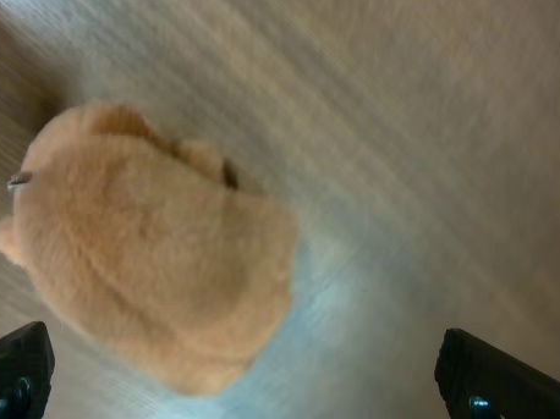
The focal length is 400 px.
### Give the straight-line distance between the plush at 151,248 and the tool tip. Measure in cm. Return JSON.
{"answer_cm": 3.8}

